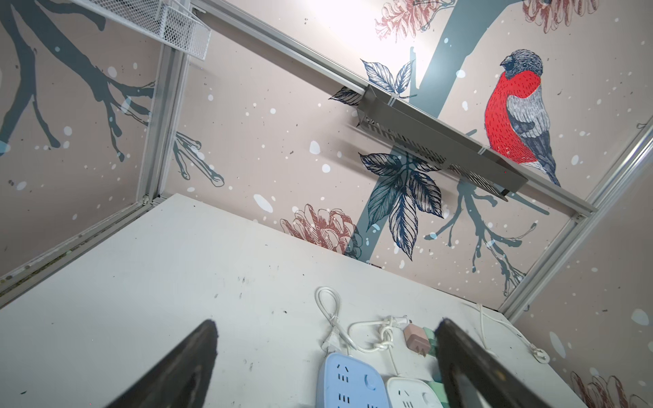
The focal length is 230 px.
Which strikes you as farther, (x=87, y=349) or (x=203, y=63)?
(x=203, y=63)

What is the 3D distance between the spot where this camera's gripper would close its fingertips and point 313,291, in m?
0.424

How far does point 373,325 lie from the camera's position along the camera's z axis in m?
0.483

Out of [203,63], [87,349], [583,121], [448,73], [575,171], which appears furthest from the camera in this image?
[575,171]

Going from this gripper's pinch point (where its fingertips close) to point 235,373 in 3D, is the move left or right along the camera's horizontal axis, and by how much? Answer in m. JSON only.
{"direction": "left", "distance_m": 0.116}

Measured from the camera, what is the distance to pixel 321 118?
1.945 feet

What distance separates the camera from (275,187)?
637 mm

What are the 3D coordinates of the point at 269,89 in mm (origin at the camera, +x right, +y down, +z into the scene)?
(-136, -248, 557)

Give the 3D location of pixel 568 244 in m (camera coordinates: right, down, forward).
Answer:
(0.783, 0.136, 0.734)

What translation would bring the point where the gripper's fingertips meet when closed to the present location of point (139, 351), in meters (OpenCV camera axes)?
(-0.222, 0.120, 0.181)

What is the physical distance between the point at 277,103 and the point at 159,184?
1.184 feet

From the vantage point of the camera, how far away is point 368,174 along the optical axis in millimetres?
656

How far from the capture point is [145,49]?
0.434m

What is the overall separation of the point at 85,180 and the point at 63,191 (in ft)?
0.125

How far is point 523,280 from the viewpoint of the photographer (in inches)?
31.90

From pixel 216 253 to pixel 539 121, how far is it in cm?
89.7

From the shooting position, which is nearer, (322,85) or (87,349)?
(87,349)

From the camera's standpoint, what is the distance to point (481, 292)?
2.698 feet

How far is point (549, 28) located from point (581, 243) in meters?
0.599

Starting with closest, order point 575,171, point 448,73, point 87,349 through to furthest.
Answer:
point 87,349 < point 448,73 < point 575,171

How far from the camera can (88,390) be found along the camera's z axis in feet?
0.754

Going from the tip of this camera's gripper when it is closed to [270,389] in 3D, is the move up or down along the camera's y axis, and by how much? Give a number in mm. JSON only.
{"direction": "down", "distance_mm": 183}

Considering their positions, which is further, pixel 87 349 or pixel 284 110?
pixel 284 110

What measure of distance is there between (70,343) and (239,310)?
191 mm

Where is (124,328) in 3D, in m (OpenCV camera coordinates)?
(-0.252, 0.153, 0.288)

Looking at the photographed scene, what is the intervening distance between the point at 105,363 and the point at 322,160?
1.704ft

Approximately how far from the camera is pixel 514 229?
29.50 inches
